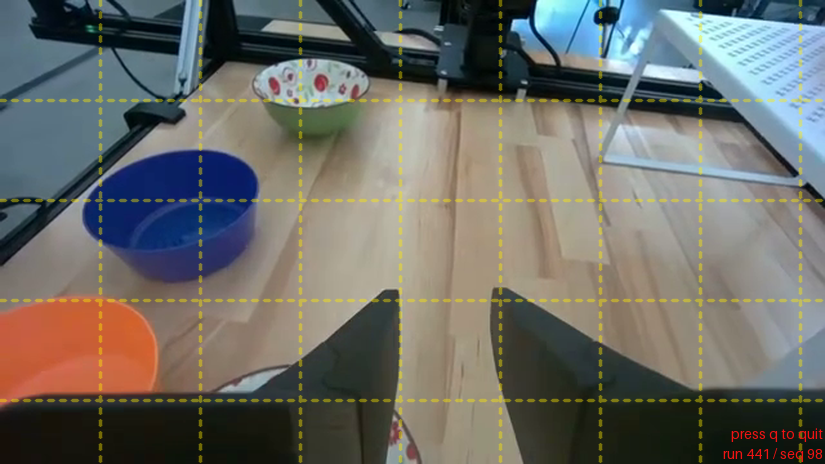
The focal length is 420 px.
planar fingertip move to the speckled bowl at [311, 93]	Left 0.128 metres and up 0.040 metres
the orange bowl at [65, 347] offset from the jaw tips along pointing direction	0.114 metres
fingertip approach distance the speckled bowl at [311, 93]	0.420 metres
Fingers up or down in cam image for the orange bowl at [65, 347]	Down
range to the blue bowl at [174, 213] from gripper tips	0.329 metres
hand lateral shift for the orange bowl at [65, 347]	Left 0.218 metres
